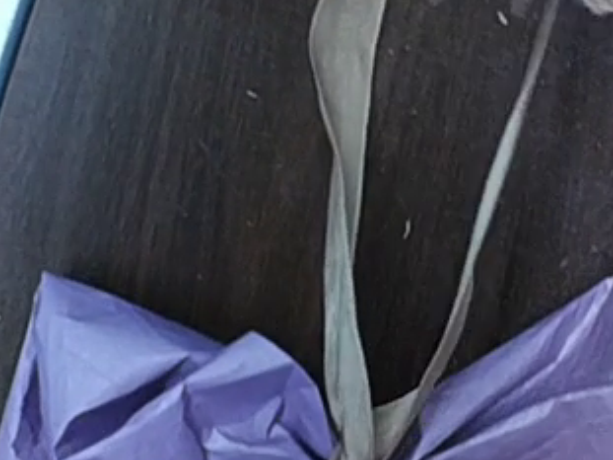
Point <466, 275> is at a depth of 22.5 cm.
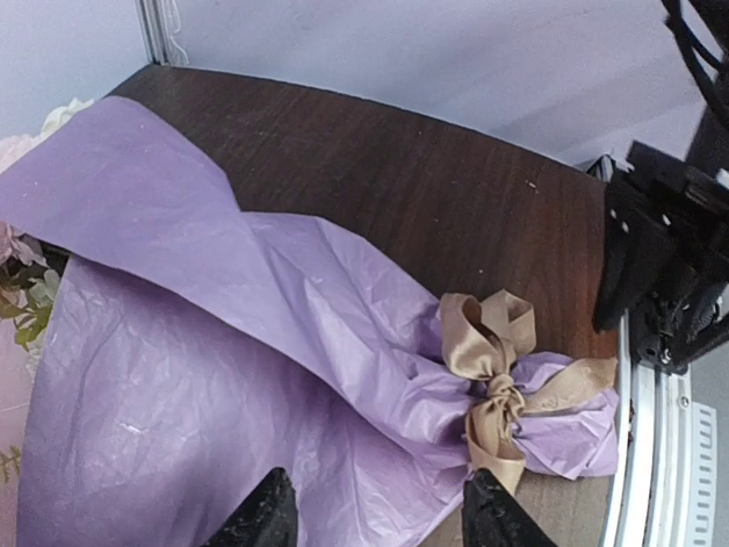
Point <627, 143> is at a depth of 42.5 cm.
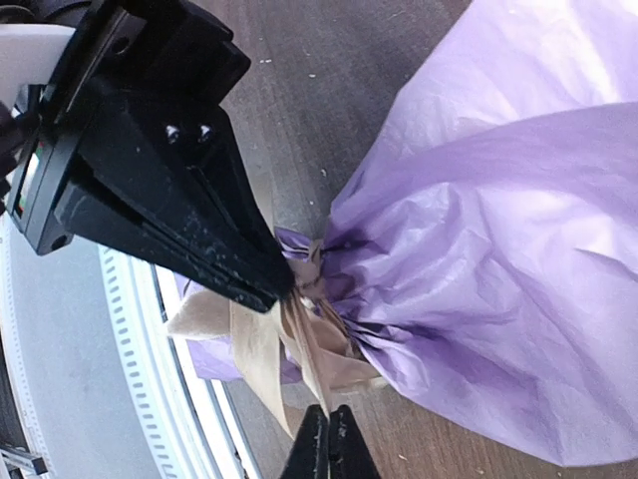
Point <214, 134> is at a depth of 11.3 cm.
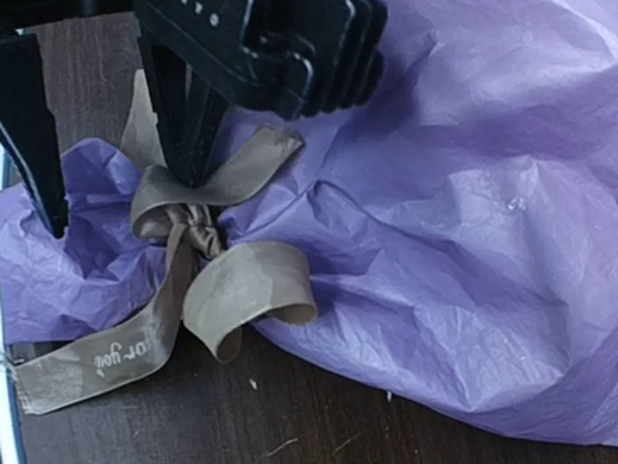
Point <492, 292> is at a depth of 15.2 cm.
